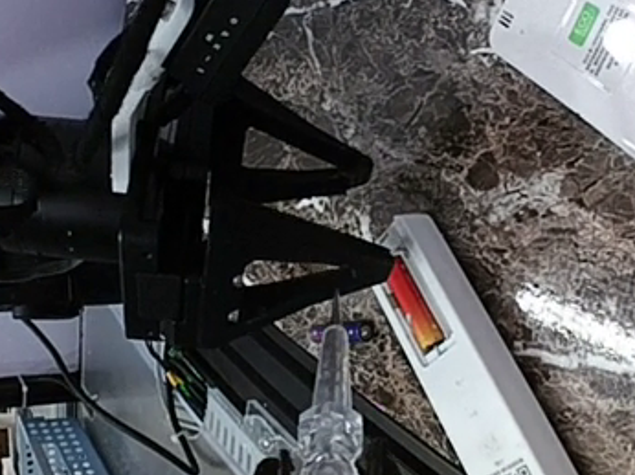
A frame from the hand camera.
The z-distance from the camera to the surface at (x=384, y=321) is 12 inches.
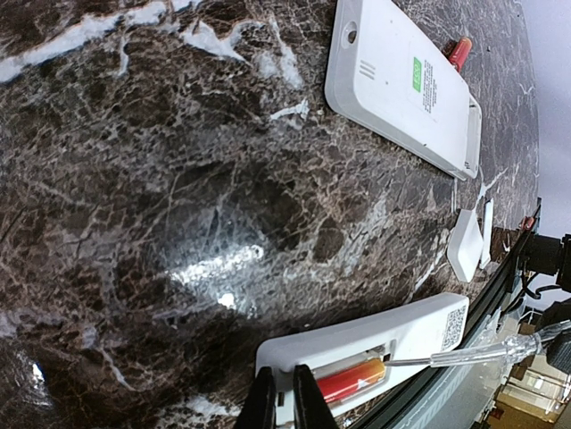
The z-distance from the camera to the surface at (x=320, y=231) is 4 inches.
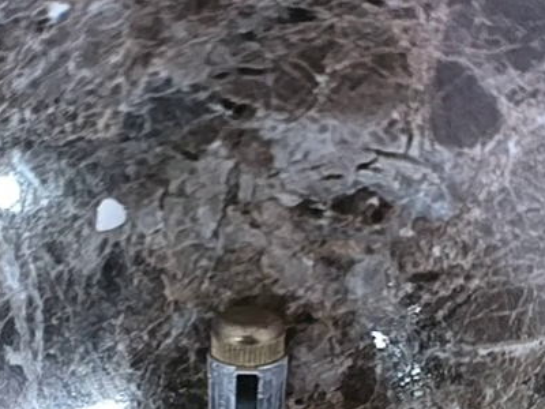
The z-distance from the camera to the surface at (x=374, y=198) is 3 inches.
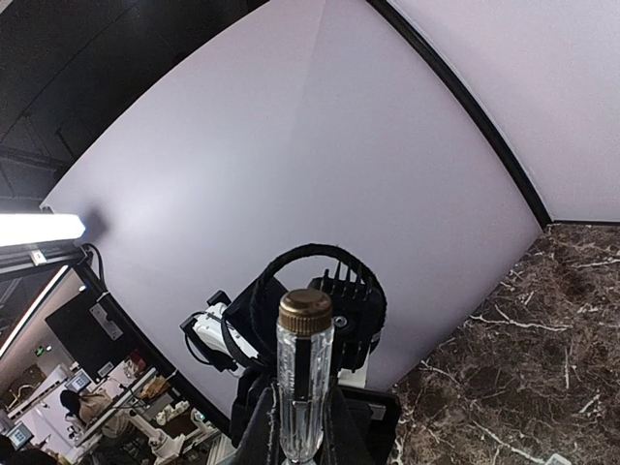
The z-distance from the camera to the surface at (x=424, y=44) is 29 inches.
